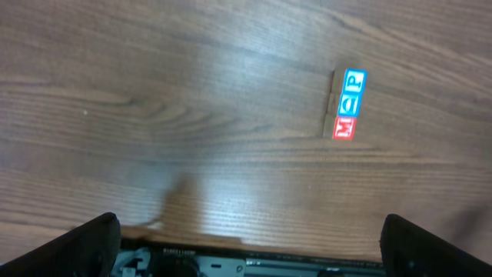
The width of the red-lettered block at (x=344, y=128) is 3.1 centimeters.
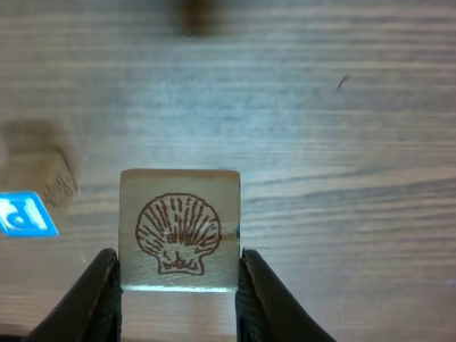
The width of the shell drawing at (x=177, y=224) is 2.1 centimeters.
